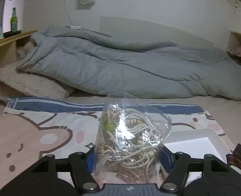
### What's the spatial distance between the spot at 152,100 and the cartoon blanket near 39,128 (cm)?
54.7 cm

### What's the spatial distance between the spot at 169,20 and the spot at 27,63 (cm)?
115.9 cm

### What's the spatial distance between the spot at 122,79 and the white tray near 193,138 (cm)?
43.4 cm

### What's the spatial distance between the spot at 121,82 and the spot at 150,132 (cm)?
55.5 cm

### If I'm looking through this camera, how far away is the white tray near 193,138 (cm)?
45.2 cm

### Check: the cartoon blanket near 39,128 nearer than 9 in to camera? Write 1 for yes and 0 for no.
0

